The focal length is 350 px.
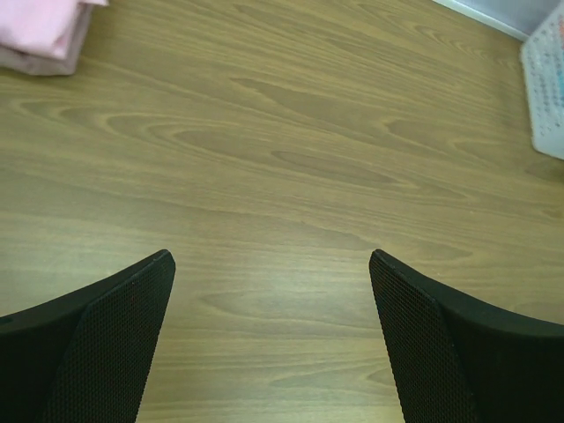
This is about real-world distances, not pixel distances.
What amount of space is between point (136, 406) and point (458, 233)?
0.401 meters

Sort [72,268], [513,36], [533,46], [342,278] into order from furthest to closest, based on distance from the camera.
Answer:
[513,36] > [533,46] > [342,278] > [72,268]

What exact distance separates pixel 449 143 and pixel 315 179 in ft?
0.694

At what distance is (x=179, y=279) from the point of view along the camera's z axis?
288 millimetres

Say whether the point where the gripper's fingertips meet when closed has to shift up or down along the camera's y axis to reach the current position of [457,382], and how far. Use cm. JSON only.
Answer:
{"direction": "down", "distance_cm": 1.8}

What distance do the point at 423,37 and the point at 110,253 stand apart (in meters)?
0.484

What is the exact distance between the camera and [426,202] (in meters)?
0.408

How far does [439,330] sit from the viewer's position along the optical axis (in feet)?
0.275

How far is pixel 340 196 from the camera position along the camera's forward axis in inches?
14.40

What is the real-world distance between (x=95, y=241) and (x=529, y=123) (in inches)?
23.82

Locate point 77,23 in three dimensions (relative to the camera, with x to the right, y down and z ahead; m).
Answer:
(-0.172, -0.160, 0.283)

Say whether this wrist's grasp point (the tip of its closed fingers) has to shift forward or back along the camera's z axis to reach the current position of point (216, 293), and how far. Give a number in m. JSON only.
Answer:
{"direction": "forward", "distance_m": 0.147}

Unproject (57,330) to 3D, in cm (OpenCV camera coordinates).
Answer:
(-5.0, 2.5, 7.5)

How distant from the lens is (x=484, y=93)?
1.644ft

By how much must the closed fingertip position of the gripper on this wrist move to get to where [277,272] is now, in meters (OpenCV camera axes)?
(0.000, 0.034, 0.171)

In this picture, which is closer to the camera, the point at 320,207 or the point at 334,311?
the point at 334,311

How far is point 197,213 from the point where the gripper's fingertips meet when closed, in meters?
0.174

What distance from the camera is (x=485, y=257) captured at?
1.381 ft

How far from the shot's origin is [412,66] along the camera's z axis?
1.506ft

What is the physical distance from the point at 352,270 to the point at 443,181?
0.180 metres

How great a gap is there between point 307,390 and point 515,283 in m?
0.307

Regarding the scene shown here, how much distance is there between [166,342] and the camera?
0.895 feet

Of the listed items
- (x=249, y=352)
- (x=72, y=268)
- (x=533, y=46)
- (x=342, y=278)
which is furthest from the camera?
(x=533, y=46)

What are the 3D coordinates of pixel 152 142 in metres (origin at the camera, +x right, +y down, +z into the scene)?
(-0.119, -0.066, 0.308)

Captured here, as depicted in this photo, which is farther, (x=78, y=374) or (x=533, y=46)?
(x=533, y=46)

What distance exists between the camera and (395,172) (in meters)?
0.402

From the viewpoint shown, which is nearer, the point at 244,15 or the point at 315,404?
the point at 315,404
